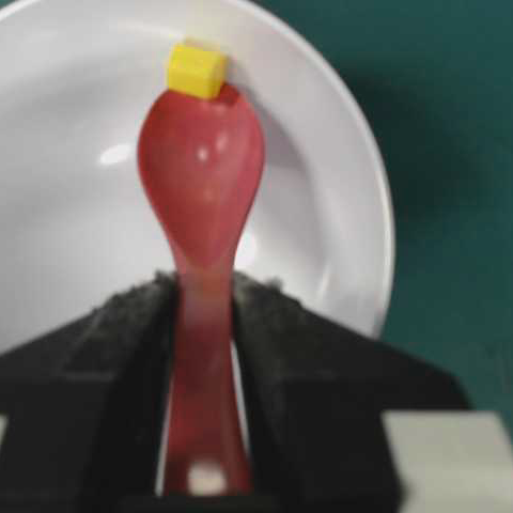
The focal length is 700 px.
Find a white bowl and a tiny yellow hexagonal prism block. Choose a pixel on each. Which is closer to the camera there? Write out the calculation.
White bowl: at (6, 245), depth ≈ 23.7 cm
Tiny yellow hexagonal prism block: at (197, 70), depth ≈ 19.2 cm
Depths: 19.2 < 23.7
Closer: tiny yellow hexagonal prism block
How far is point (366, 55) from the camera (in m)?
0.255
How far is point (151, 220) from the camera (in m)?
0.247
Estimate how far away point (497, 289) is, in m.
0.243
